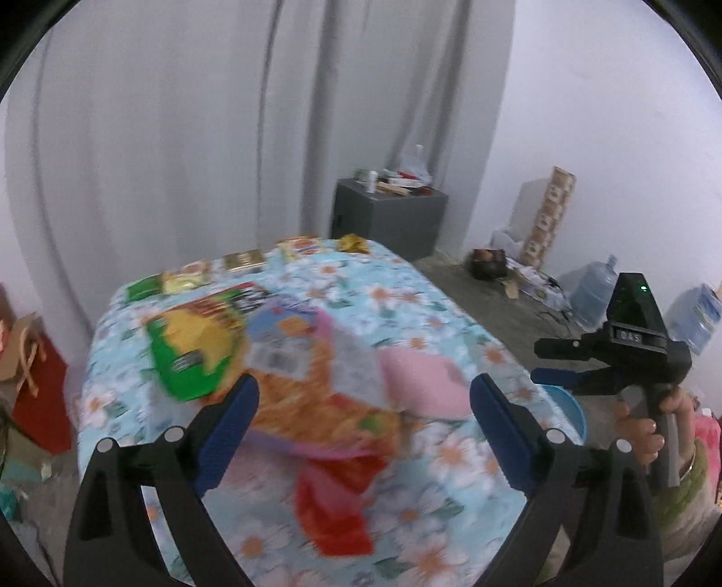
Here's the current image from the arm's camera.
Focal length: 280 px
Check which of point column 536, row 323 and point column 257, row 433 is farther from the camera.

point column 536, row 323

Distance of point column 506, row 390 from the lens? Answer in cm. Round it. Digits only.

30

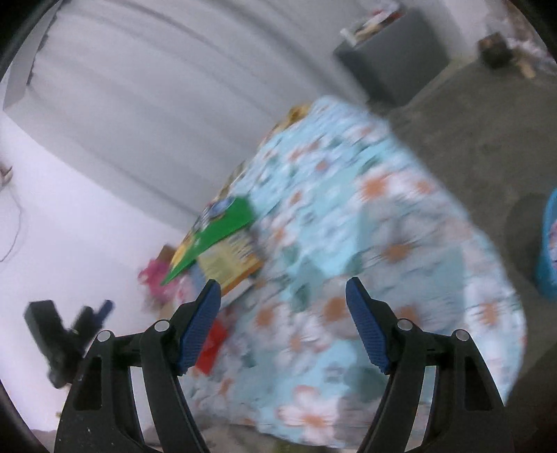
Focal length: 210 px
Check which of point column 146, row 254 and point column 303, row 132 is farther from the camera.

point column 146, row 254

Distance of point column 273, row 307 from the lens? Answer in cm. Round it. Digits only.

20

